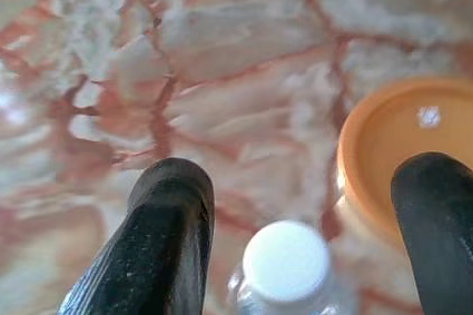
the white cap grasp width (mm): 28
the white cap observed depth (mm): 150
distance camera to the bottle (mm): 148
est. distance the bottle at <295, 308> to the white cap at <287, 259> (mm): 16
